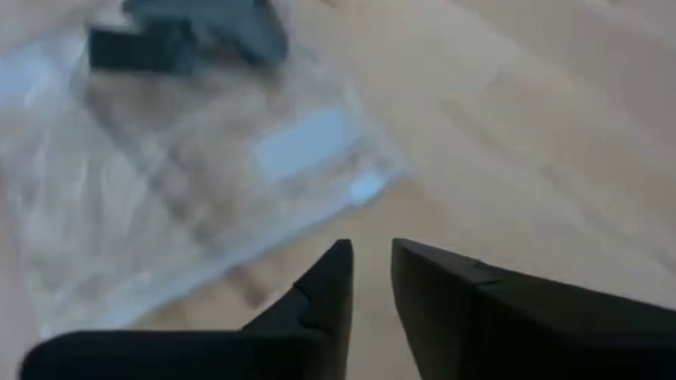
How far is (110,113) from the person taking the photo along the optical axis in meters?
0.189

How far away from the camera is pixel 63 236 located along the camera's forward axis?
170 millimetres

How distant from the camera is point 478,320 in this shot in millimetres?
61

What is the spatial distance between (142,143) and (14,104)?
82 millimetres

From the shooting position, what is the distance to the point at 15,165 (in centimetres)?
18.4

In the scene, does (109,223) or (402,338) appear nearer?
(402,338)

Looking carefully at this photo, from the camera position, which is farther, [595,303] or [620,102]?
[620,102]

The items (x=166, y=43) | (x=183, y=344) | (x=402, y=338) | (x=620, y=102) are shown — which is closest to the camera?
(x=183, y=344)

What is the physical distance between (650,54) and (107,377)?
0.236 meters

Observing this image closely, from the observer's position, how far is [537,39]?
18.2 centimetres

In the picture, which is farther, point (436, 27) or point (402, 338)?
point (436, 27)

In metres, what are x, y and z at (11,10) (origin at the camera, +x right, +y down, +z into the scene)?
(-0.195, -0.107, 0.217)

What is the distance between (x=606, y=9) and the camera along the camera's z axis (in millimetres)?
185

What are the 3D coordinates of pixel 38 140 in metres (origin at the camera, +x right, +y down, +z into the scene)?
(-0.155, -0.026, 0.187)

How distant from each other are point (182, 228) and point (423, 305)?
0.411 ft

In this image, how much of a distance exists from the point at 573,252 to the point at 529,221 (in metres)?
0.020

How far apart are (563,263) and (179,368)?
0.512 feet

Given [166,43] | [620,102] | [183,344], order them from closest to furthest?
[183,344] → [620,102] → [166,43]

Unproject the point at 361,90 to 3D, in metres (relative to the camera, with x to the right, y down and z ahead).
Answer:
(0.011, -0.049, 0.181)

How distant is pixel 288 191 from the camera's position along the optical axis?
16.8cm

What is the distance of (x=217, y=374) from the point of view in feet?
0.115

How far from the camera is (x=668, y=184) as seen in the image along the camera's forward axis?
155 millimetres

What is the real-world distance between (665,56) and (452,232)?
0.135m
